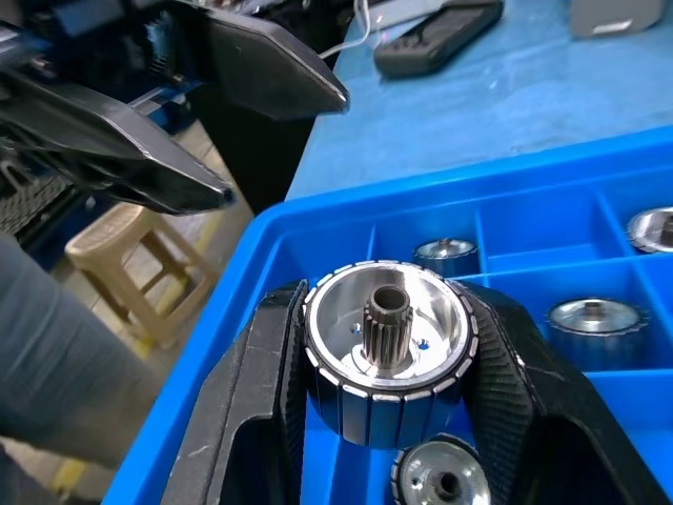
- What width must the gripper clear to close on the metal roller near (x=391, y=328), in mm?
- approx. 30 mm
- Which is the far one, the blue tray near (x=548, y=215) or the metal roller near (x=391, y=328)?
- the blue tray
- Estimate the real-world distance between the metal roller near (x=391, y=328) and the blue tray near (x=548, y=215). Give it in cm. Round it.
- approx. 16 cm
